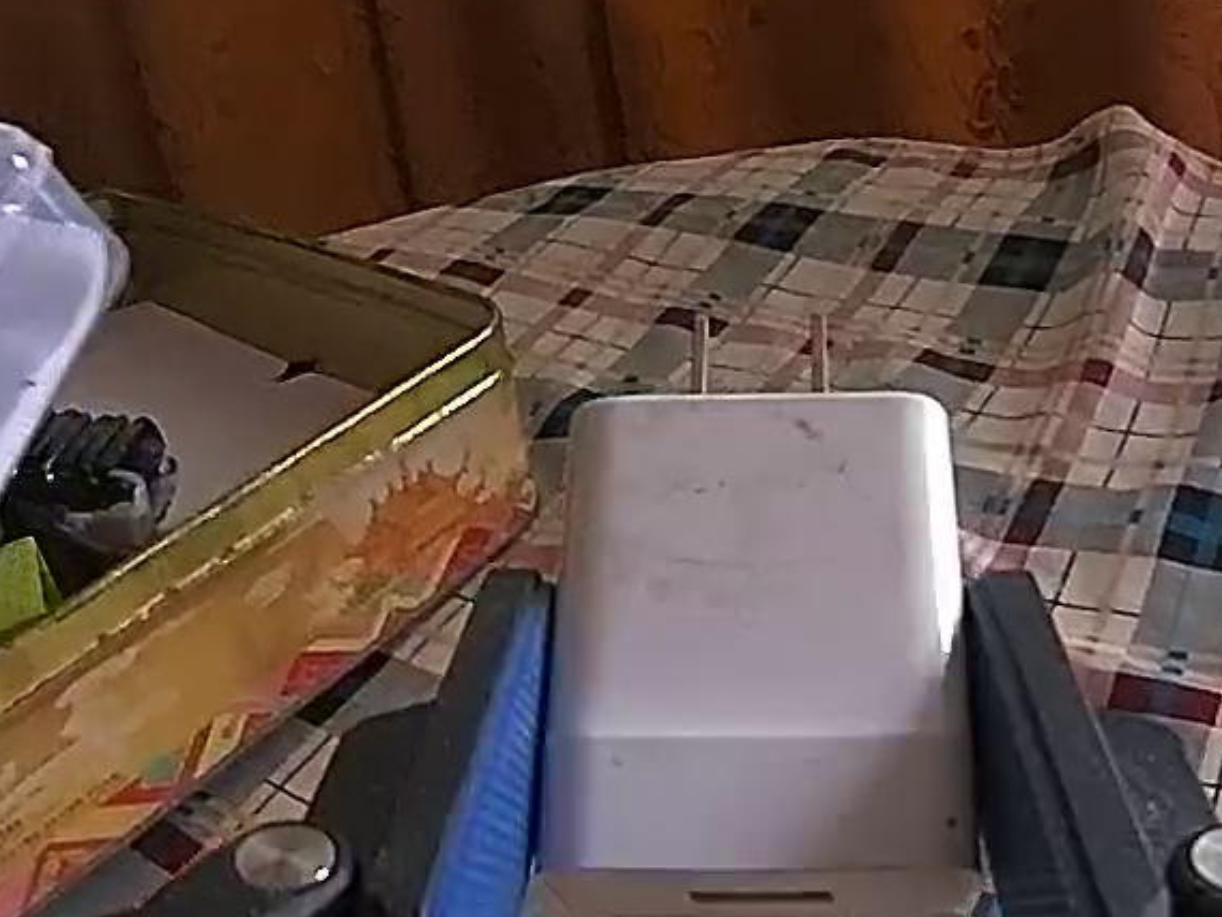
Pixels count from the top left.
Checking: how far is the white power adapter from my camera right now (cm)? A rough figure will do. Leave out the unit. 10
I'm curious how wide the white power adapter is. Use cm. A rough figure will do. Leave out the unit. 3
